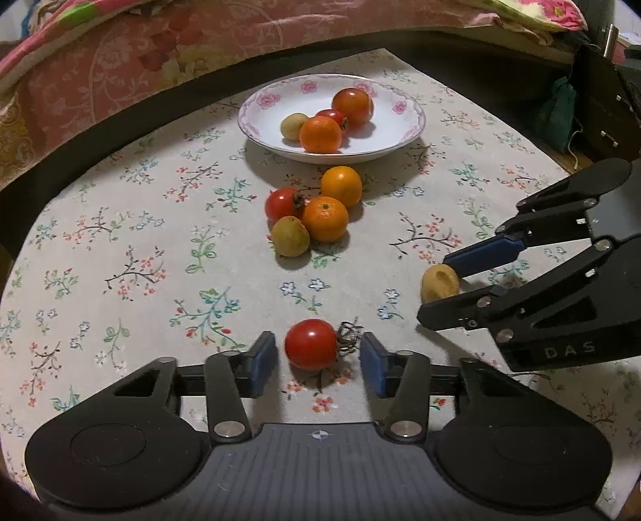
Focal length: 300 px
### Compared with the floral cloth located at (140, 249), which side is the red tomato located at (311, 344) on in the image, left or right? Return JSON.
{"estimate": "right"}

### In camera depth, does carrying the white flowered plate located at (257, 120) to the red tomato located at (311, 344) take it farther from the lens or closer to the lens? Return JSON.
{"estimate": "closer"}

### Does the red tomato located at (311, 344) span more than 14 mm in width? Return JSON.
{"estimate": true}

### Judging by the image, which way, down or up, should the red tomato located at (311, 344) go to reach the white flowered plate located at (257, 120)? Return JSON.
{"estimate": "up"}

